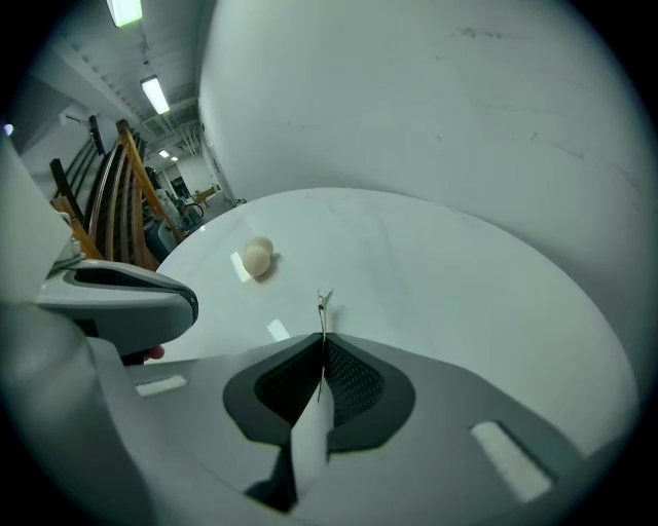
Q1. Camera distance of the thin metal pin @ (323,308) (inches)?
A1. 5.5 in.

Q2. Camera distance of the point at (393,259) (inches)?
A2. 7.0 in.

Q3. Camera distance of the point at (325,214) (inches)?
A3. 11.6 in.

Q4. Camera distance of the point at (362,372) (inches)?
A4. 2.7 in.

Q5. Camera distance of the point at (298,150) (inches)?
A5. 19.7 in.

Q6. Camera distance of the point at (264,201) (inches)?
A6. 17.4 in.

